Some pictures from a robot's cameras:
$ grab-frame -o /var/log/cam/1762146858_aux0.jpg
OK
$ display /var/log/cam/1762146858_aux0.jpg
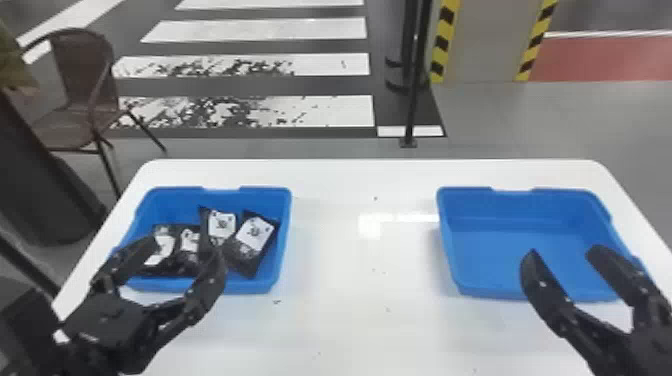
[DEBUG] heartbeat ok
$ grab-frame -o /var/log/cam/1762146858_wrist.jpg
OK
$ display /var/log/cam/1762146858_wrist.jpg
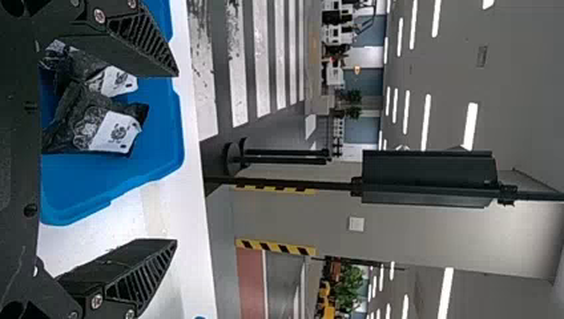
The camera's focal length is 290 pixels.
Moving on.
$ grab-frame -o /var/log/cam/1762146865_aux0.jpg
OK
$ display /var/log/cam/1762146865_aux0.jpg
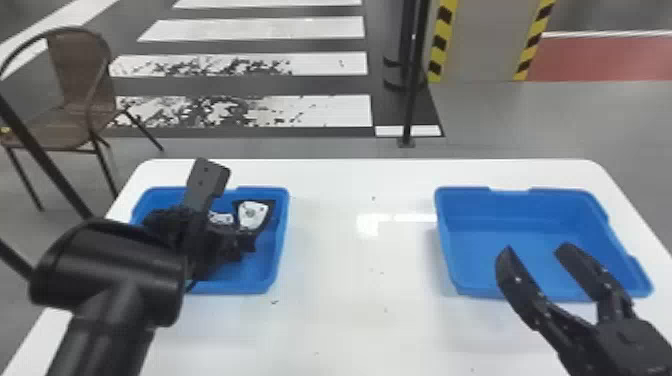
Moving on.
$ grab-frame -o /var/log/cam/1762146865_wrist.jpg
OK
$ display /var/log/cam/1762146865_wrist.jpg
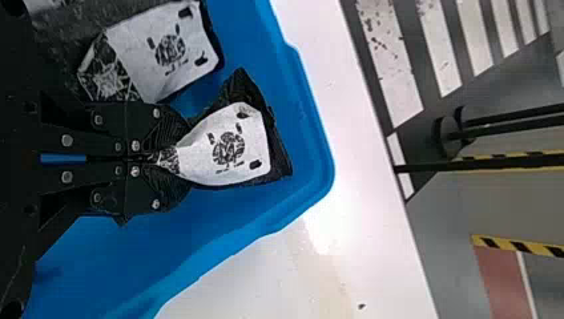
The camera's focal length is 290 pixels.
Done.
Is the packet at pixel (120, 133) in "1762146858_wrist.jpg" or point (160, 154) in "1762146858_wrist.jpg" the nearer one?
The packet at pixel (120, 133) in "1762146858_wrist.jpg", it seems.
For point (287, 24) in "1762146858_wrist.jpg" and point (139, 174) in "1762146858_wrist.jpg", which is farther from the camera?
Point (287, 24) in "1762146858_wrist.jpg" is more distant.
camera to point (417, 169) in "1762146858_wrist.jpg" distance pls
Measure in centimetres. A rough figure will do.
Point (417, 169) in "1762146858_wrist.jpg" sits about 164 cm away.
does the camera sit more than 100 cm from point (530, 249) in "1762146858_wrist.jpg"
Yes.
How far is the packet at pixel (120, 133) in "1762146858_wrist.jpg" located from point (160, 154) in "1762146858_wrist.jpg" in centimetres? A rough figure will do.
I get 8 cm.
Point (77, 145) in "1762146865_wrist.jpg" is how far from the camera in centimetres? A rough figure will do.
The camera is 11 cm from point (77, 145) in "1762146865_wrist.jpg".
